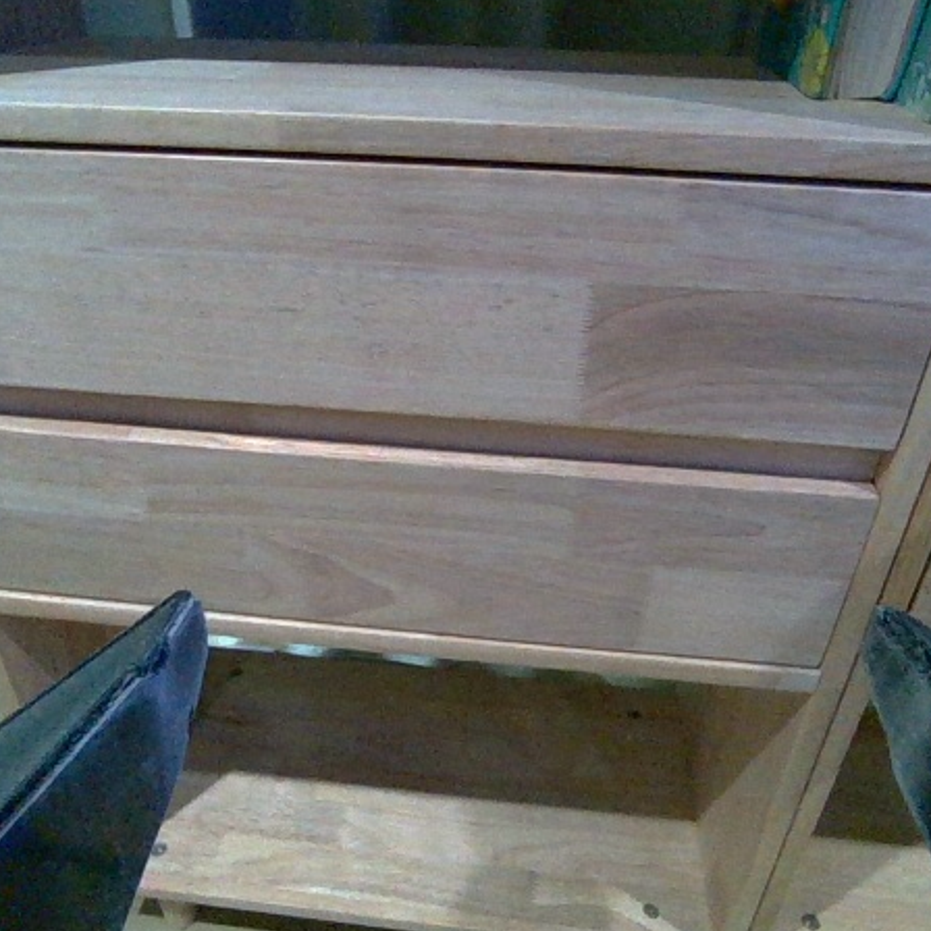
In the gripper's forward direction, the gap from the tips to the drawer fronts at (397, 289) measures 319 millimetres.
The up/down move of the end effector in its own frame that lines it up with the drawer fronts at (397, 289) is 65 millimetres down.
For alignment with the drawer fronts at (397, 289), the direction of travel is left.
